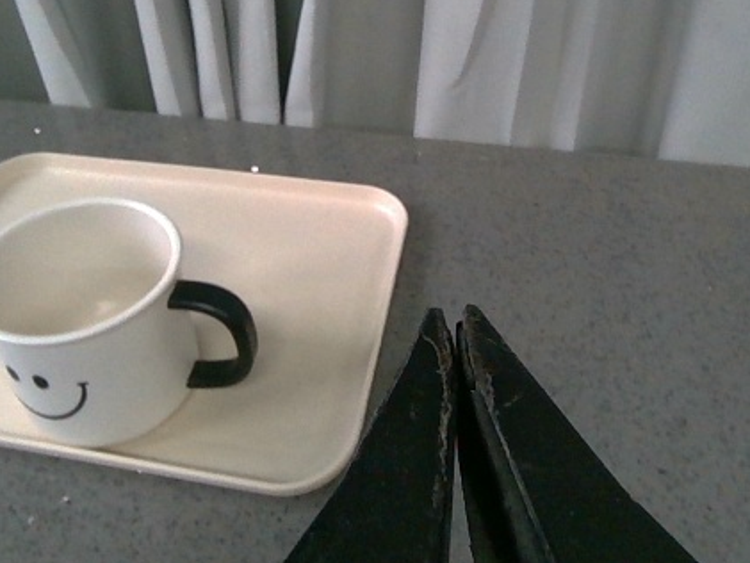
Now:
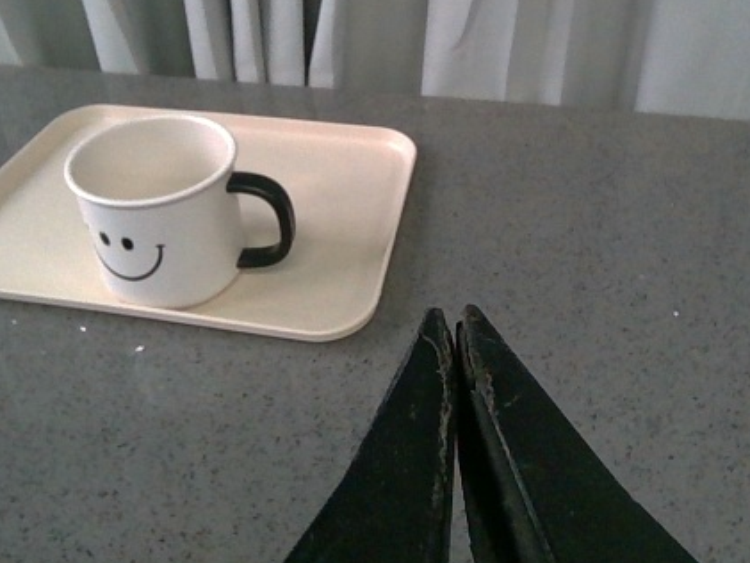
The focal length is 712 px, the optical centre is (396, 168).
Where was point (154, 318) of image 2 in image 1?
[81, 459]
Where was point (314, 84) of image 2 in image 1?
[291, 122]
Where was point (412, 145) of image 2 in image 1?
[402, 207]
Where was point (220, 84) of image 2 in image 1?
[183, 121]
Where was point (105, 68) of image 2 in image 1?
[54, 100]
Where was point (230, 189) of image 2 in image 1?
[174, 306]
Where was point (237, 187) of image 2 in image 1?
[183, 304]
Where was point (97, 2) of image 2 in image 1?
[39, 28]
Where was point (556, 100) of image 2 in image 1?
[570, 144]
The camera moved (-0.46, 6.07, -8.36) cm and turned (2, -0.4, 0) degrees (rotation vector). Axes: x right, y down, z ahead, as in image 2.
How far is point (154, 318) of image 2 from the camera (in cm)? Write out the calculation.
Same point in image 1: (81, 459)
Lens distortion: small
Corrected for the turn = (81, 459) rotated by (-2, 0.4, 0) degrees = (82, 487)
Shift in y = 487 - 318 = 169 px
Pixels from centre = 487 - 168 = 319 px
Depth = (focal length * move down - pixels from centre * move ahead) / shift = (712 * 6.07 - 319 * (-8.36)) / 169 = (4321.84 - (-2666.84)) / 169 = 6988.68 / 169 = 41.4 cm
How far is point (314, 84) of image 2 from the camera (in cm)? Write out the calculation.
Same point in image 1: (291, 122)
Lens distortion: small
Corrected for the turn = (291, 122) rotated by (-2, 0.4, 0) degrees = (296, 147)
Shift in y = 147 - 84 = 63 px
Pixels from centre = 147 - 168 = -21 px
Depth = (focal length * move down - pixels from centre * move ahead) / shift = (712 * 6.07 - (-21) * (-8.36)) / 63 = (4321.84 - 175.56) / 63 = 4146.28 / 63 = 65.8 cm
